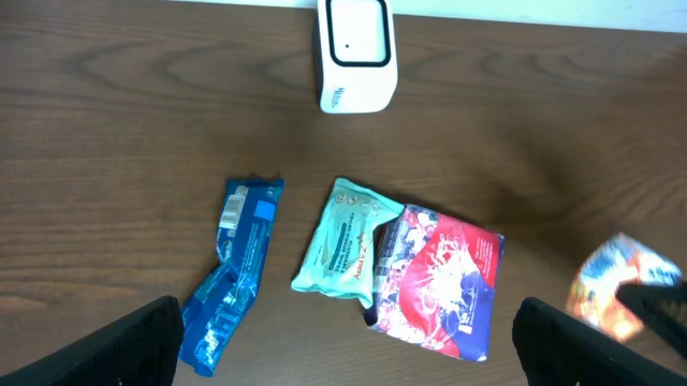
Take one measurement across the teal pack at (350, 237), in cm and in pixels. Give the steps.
Physical size ≈ 12.0 cm
Endpoints: (331, 296), (366, 189)
Size in the image = √((366 − 331)² + (296 − 189)²) = 113 px
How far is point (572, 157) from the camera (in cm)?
50.9
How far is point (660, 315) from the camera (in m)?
0.243
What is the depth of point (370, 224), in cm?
35.1
